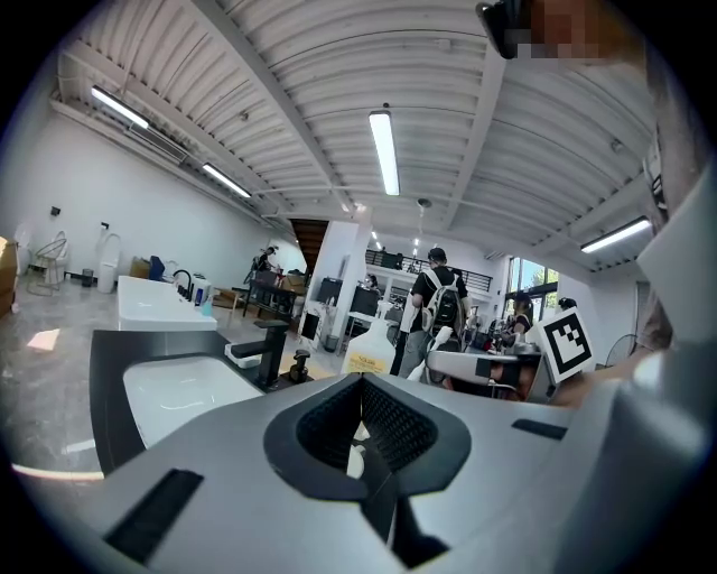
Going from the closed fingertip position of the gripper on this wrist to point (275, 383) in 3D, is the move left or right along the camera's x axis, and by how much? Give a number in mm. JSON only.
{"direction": "left", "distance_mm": 249}

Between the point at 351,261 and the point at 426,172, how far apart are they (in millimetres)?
2019

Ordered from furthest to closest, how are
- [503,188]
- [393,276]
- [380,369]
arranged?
[393,276] > [503,188] > [380,369]

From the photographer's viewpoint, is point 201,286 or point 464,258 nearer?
point 201,286

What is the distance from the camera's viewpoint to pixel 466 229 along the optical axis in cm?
277.5

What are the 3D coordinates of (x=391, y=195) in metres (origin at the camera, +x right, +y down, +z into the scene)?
(0.574, -1.620, 2.723)

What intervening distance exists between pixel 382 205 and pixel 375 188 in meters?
0.68

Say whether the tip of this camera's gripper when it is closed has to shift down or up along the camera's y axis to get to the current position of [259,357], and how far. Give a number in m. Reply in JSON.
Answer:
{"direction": "down", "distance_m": 0.181}

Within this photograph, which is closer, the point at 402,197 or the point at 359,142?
the point at 359,142

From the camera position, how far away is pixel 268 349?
0.40 meters

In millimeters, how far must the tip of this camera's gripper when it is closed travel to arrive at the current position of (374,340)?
224

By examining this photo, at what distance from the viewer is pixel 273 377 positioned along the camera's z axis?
42.3 cm

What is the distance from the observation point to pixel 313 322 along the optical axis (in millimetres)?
2868

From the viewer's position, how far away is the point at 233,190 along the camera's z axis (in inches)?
129.17

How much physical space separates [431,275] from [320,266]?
271.7 centimetres

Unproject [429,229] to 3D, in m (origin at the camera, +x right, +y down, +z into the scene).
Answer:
(1.320, -1.094, 2.924)

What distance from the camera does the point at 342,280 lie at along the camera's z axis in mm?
3427

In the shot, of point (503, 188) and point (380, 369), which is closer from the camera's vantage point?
point (380, 369)

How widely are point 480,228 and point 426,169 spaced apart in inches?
66.97

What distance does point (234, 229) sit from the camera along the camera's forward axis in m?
3.81

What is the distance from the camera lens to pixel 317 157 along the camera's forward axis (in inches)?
77.14

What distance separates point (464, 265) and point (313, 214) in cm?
659.6

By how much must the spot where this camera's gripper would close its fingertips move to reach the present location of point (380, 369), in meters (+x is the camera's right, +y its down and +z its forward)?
(0.033, 0.102, 0.191)

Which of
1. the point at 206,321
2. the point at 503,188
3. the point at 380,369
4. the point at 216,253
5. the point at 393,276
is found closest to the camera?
the point at 380,369

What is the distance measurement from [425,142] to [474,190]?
101.3 cm

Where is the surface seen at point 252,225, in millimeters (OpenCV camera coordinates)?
(-3083, -1803, 4286)

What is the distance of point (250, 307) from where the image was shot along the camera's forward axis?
12.544 ft
